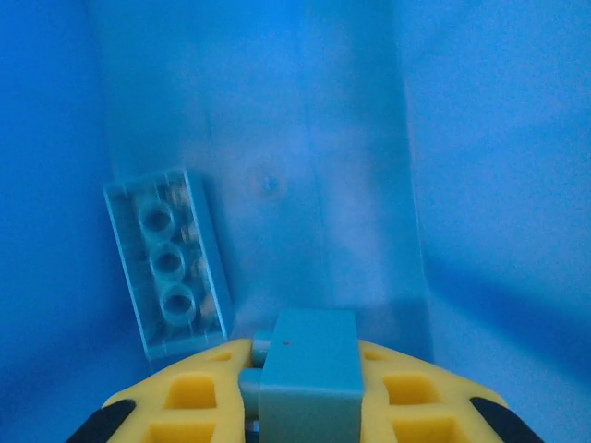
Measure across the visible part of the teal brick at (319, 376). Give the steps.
Real size ≈ 1.8 cm
Endpoints: (260, 376), (362, 376)
Size in the image = 362 - 260 = 102 px
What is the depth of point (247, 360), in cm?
8.0
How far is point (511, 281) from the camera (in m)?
0.10
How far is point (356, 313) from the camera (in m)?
0.16
